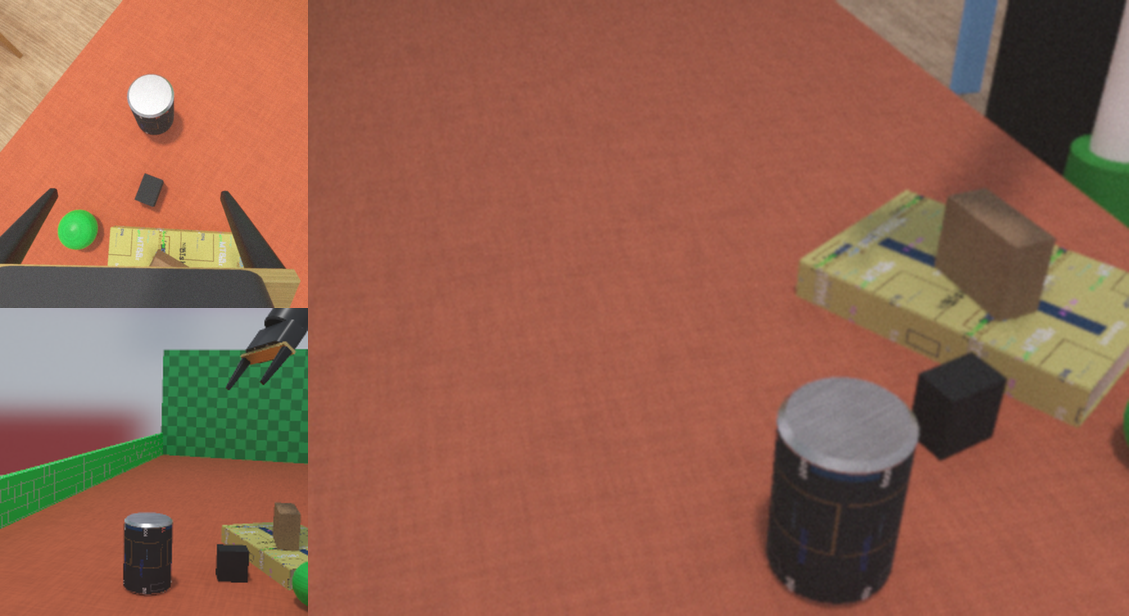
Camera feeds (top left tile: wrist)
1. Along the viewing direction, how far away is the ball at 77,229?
It's 40.2 centimeters away.
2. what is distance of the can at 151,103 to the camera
Roughly 38.5 centimeters.
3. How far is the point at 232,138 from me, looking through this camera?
About 47.7 centimeters from the camera.
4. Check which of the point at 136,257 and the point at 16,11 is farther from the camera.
The more distant is the point at 16,11.
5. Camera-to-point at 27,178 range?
Looks like 49.2 centimeters.
